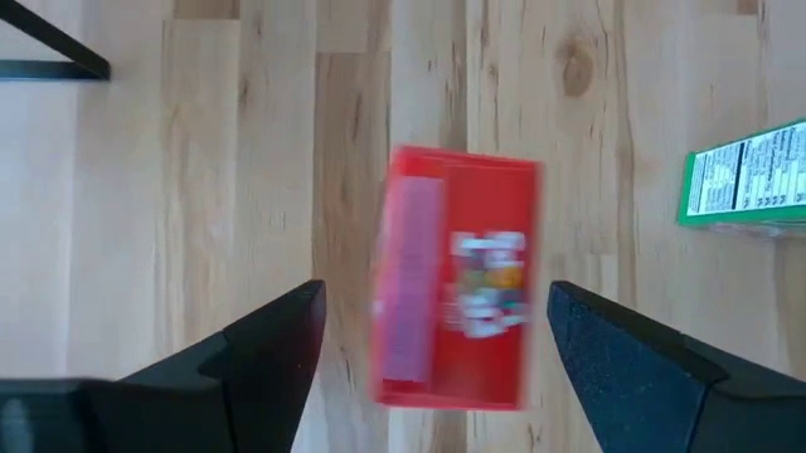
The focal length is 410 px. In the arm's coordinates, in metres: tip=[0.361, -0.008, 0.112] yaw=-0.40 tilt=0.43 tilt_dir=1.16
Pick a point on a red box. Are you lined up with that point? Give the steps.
Red box: at (456, 277)
Going straight down, the gripper lands at: (443, 300)
Gap right in the image ≈ 0.003 m
Gap up in the image ≈ 0.006 m
Image right, in the arm's axes = (cos(yaw), sin(yaw)) = (cos(-0.40), sin(-0.40)) = (0.921, -0.389)
Image up, in the arm's axes = (-sin(yaw), cos(yaw)) = (0.389, 0.921)
Move = gap right × image right + gap up × image up = 0.003 × (0.921, -0.389) + 0.006 × (0.389, 0.921) = (0.005, 0.004) m
Target = tip + move = (0.361, -0.008) + (0.005, 0.004) = (0.366, -0.004) m
Distance to move = √(0.005² + 0.004²) = 0.006 m
Lined up (within 0.02 m)? 0.006 < 0.02, so yes
